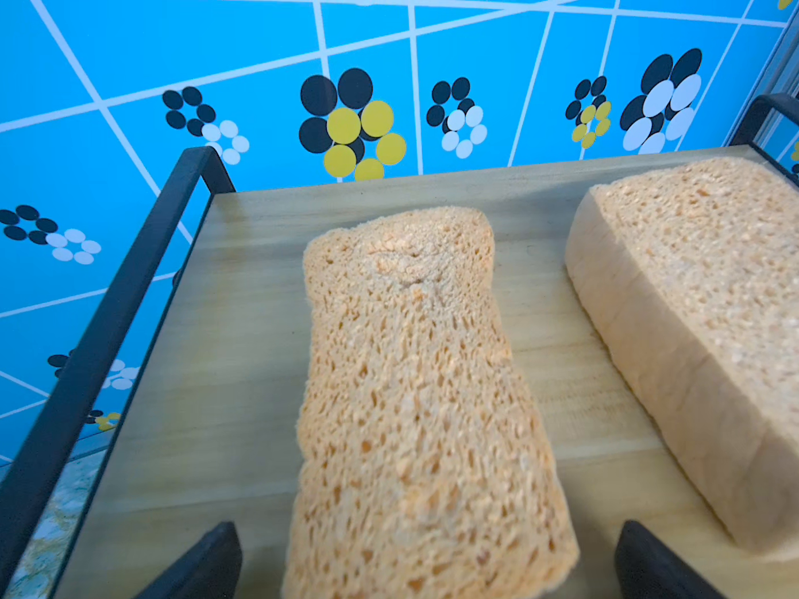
**Question:** how to center the jaws on the black frame bar @ (16, 525)? left or right, up or down, how much
(1) 3.6 inches to the right / 0.4 inches up
(2) 3.6 inches to the left / 0.4 inches up
**Answer:** 2

